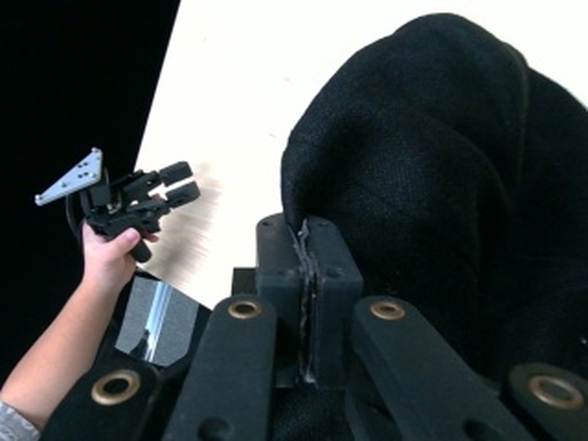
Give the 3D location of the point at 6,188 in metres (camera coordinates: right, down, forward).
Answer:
(-0.852, -0.096, 1.107)

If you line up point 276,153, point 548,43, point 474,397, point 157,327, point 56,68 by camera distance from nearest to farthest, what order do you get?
point 474,397, point 548,43, point 276,153, point 56,68, point 157,327

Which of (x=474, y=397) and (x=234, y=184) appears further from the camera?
(x=234, y=184)

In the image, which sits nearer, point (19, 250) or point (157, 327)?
point (19, 250)

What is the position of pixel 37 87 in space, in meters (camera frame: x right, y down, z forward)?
(-0.754, -0.393, 1.106)

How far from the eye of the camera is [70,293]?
1326 millimetres

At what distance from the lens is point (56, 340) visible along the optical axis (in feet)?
1.539

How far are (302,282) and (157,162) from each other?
0.620m

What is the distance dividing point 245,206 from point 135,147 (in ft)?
3.360

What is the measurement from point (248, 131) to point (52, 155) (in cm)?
95.9

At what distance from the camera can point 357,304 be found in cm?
7.7

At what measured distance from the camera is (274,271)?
0.277 ft

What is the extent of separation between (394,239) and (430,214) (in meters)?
0.014

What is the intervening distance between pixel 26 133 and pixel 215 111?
0.873 meters

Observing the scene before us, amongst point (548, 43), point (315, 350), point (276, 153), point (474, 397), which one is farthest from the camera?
point (276, 153)

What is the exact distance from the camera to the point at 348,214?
0.134m

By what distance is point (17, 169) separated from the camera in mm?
1116

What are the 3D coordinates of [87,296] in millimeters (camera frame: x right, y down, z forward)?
(-259, 96, 478)

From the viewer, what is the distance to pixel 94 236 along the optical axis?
46.3 centimetres

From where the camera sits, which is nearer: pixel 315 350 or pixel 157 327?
pixel 315 350

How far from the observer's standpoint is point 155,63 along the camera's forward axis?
134.8cm

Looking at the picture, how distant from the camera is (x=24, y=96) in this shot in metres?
1.086

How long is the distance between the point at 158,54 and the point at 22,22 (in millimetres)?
417
